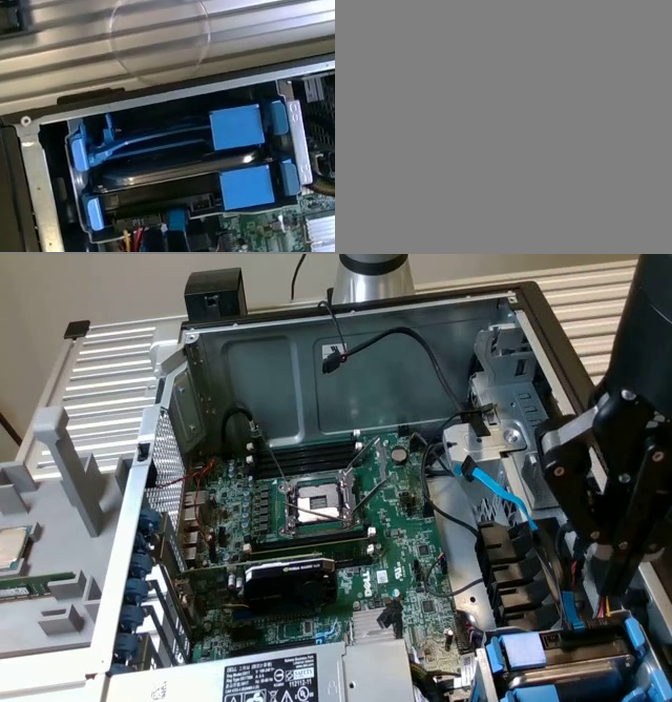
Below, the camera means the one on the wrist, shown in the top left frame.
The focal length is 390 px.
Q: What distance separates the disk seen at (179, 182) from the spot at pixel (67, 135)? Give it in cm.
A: 6.6
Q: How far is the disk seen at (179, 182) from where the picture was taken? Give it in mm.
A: 216
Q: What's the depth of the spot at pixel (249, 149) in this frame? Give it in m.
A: 0.220
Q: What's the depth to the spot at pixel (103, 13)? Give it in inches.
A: 14.0
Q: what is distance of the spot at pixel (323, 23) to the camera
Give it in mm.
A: 372
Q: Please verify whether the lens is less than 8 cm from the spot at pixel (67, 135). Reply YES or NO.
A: NO
